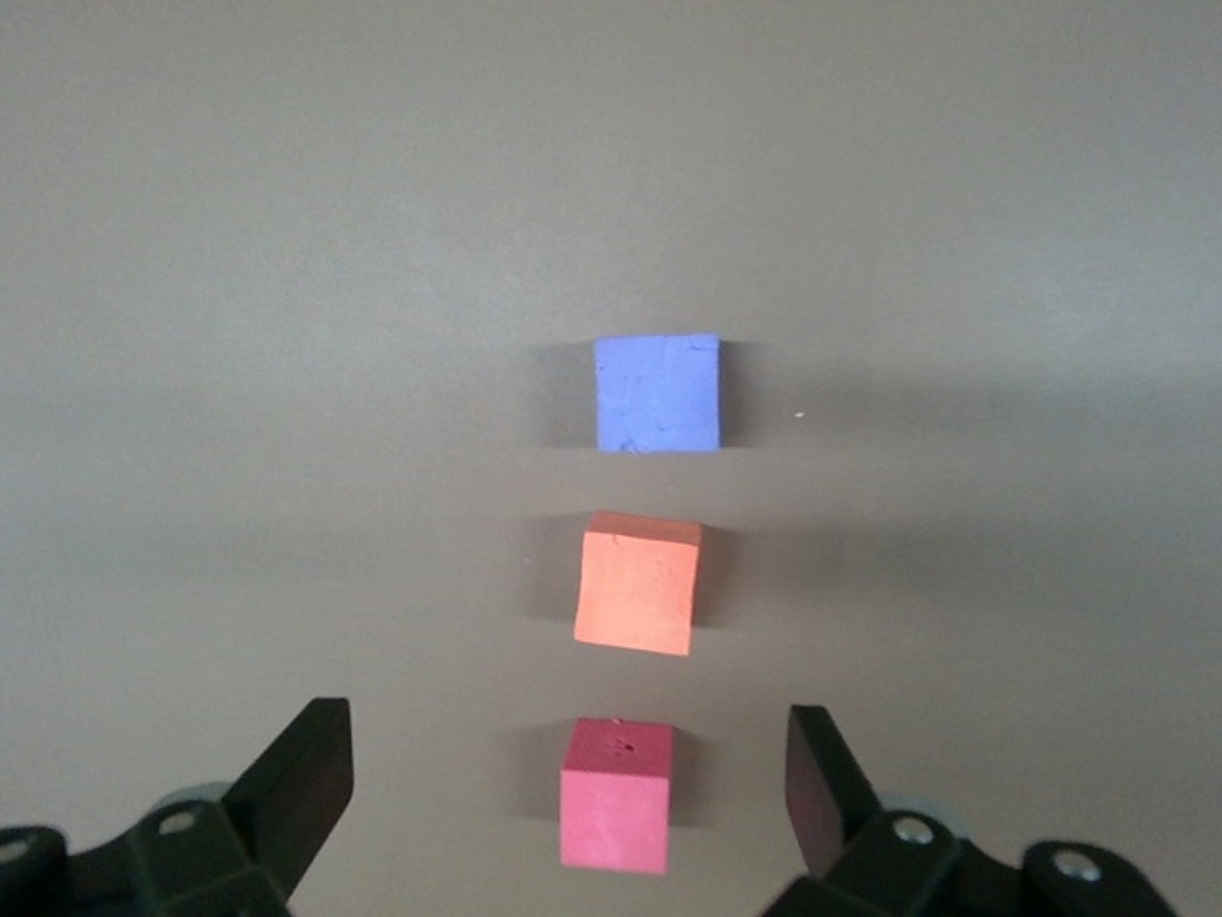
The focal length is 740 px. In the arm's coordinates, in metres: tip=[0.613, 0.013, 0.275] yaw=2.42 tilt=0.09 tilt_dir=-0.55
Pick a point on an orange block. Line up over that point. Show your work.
Orange block: pixel (640, 583)
Spot straight below the gripper: (637, 541)
Offset right in the image ≈ 0.002 m
Offset up in the image ≈ -0.022 m
Image right, in the arm's axes = (cos(yaw), sin(yaw)) = (cos(2.42), sin(2.42)) = (-0.751, 0.661)
Image up, in the arm's axes = (-sin(yaw), cos(yaw)) = (-0.661, -0.751)
Move = offset right × image right + offset up × image up = 0.002 × (-0.751, 0.661) + (-0.022) × (-0.661, -0.751) = (0.013, 0.018) m
New position = tip + move = (0.613, 0.013) + (0.013, 0.018) = (0.626, 0.031) m
Length of the move = √(0.013² + 0.018²) = 0.022 m
Lined up already (within 0.02 m)? 0.022 ≥ 0.02, so no
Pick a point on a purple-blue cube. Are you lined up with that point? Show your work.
Purple-blue cube: pixel (659, 392)
Spot straight below the gripper: (637, 541)
Offset right in the image ≈ 0.012 m
Offset up in the image ≈ 0.077 m
Image right, in the arm's axes = (cos(yaw), sin(yaw)) = (cos(2.42), sin(2.42)) = (-0.751, 0.661)
Image up, in the arm's axes = (-sin(yaw), cos(yaw)) = (-0.661, -0.751)
Move = offset right × image right + offset up × image up = 0.012 × (-0.751, 0.661) + 0.077 × (-0.661, -0.751) = (-0.060, -0.050) m
New position = tip + move = (0.613, 0.013) + (-0.060, -0.050) = (0.553, -0.037) m
Length of the move = √((-0.060)² + (-0.050)²) = 0.078 m
Lined up (within 0.02 m)? 0.078 ≥ 0.02, so no
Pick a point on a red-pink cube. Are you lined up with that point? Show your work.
Red-pink cube: pixel (615, 820)
Spot straight below the gripper: (637, 541)
Offset right in the image ≈ -0.014 m
Offset up in the image ≈ -0.159 m
Image right, in the arm's axes = (cos(yaw), sin(yaw)) = (cos(2.42), sin(2.42)) = (-0.751, 0.661)
Image up, in the arm's axes = (-sin(yaw), cos(yaw)) = (-0.661, -0.751)
Move = offset right × image right + offset up × image up = -0.014 × (-0.751, 0.661) + (-0.159) × (-0.661, -0.751) = (0.116, 0.110) m
New position = tip + move = (0.613, 0.013) + (0.116, 0.110) = (0.729, 0.123) m
Length of the move = √(0.116² + 0.110²) = 0.160 m
Lined up (within 0.02 m)? 0.160 ≥ 0.02, so no
